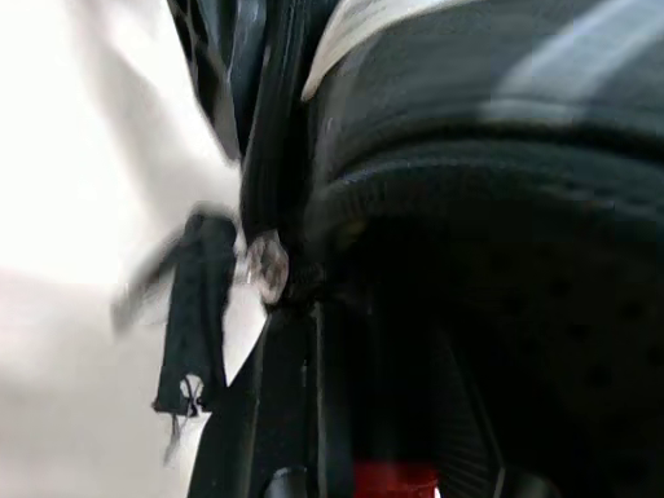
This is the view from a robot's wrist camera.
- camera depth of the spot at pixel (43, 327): 12.5 cm
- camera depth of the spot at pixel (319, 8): 9.1 cm
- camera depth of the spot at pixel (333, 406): 6.4 cm
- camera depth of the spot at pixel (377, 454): 7.5 cm
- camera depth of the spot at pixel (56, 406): 12.4 cm
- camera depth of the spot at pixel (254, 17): 9.1 cm
